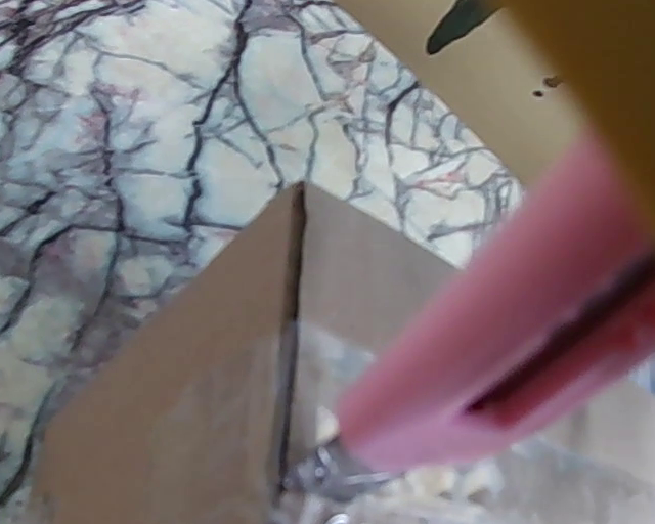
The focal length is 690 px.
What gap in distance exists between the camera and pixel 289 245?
12.4cm

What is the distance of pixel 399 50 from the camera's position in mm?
657

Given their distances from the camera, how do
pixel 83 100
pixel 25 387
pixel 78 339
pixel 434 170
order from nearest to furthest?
pixel 25 387 < pixel 78 339 < pixel 83 100 < pixel 434 170

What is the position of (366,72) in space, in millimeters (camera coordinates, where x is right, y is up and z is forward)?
(35, 157, 552)

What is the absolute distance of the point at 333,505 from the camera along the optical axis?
10.0 centimetres

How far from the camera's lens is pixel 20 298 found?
10.17 inches

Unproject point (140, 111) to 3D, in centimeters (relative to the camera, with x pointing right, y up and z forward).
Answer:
(-10.0, 8.3, 35.8)

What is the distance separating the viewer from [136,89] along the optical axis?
1.194 feet

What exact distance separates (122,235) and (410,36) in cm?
43.6

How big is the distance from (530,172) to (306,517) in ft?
2.127

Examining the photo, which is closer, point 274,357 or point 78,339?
point 274,357

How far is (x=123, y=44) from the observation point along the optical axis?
37.8 cm

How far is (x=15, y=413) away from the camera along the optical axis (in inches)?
9.17

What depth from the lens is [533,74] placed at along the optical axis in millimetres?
629

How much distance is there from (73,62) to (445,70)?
0.411 m

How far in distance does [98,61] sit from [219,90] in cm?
8.2

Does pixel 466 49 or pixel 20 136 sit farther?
pixel 466 49

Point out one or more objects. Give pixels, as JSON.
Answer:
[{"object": "express box", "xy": [157, 487]}, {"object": "pink cutter", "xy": [515, 343]}]
